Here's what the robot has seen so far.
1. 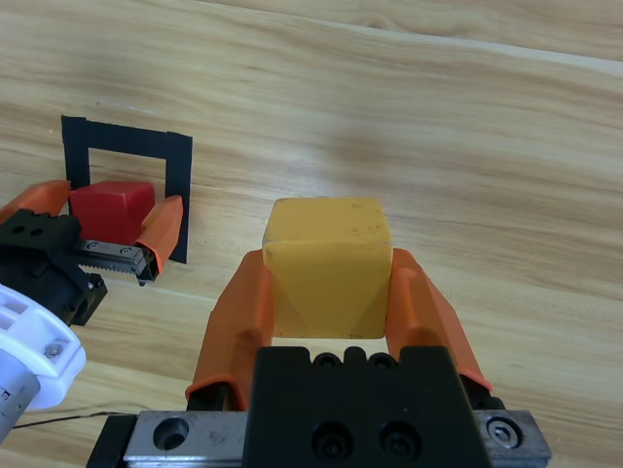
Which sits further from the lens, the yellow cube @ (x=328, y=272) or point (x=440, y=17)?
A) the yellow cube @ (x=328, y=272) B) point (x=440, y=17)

B) point (x=440, y=17)

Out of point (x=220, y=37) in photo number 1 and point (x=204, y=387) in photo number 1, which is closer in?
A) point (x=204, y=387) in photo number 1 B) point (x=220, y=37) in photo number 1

A) point (x=204, y=387) in photo number 1

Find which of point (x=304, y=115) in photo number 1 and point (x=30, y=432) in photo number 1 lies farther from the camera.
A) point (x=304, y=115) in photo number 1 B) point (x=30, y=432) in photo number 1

B) point (x=30, y=432) in photo number 1

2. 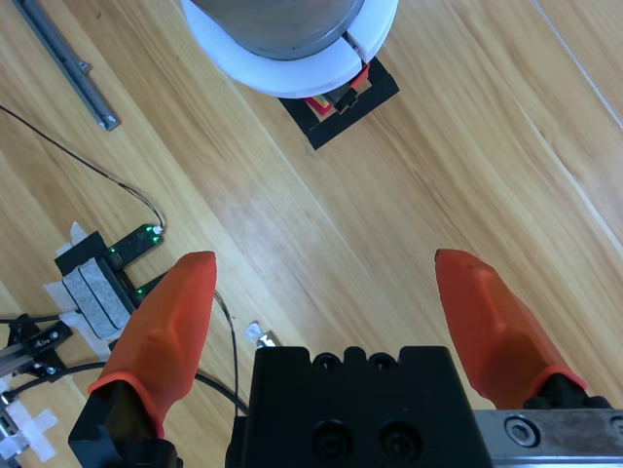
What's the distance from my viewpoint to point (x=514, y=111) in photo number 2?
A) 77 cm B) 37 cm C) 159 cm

B) 37 cm

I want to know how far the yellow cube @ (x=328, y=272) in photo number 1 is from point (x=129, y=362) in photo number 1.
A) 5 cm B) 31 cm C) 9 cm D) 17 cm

B) 31 cm

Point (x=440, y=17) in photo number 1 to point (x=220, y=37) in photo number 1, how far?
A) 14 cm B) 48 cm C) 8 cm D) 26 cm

A) 14 cm

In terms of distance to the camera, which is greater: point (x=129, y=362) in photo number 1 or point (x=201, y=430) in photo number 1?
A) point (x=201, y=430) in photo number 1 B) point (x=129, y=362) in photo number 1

B) point (x=129, y=362) in photo number 1

